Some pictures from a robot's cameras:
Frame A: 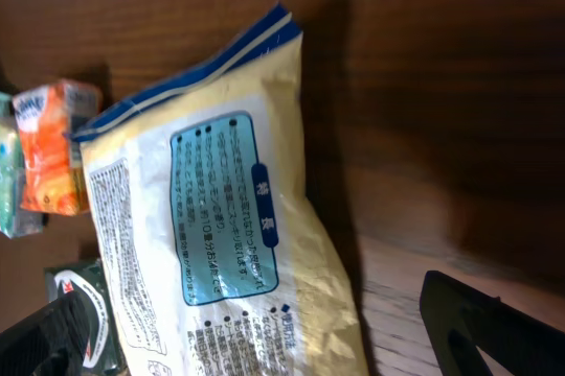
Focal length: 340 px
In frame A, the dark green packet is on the left.
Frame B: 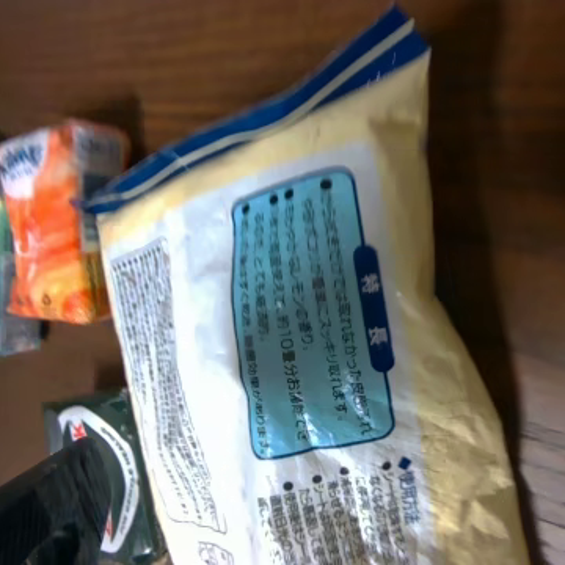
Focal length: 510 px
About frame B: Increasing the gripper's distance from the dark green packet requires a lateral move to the right.
